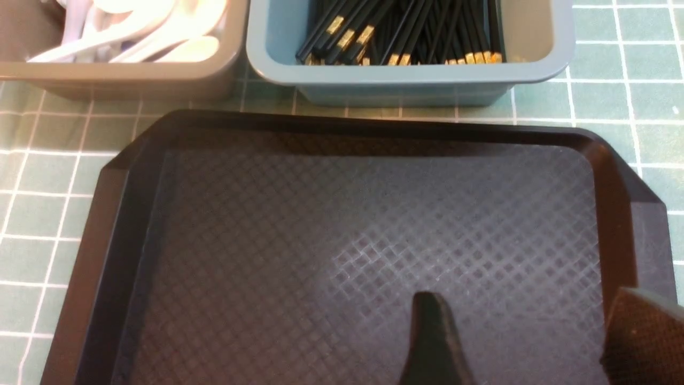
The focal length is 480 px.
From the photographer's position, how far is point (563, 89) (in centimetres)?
42.1

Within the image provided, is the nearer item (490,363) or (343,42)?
(490,363)

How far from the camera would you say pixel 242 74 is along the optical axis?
452 millimetres

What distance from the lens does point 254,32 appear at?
0.358 metres

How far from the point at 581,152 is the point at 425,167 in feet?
0.412

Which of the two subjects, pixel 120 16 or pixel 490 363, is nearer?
pixel 490 363

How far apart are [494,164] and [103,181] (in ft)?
1.035

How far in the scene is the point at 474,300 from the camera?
359 millimetres

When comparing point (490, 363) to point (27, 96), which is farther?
point (27, 96)

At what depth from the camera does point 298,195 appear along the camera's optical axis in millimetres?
401

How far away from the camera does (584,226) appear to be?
0.372 meters

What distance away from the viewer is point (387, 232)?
15.13 inches

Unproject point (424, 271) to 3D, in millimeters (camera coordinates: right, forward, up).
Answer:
(55, 371, -54)

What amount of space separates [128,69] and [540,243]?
0.333m

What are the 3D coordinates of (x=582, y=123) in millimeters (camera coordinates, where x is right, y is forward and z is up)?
(192, 407, 65)

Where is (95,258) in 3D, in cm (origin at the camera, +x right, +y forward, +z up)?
(-19.3, 36.8, -4.3)

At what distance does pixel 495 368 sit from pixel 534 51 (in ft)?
0.767

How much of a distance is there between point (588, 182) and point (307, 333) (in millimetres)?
248

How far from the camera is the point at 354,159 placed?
0.409 metres

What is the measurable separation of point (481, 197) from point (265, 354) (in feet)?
0.675

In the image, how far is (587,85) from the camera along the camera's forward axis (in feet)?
1.377
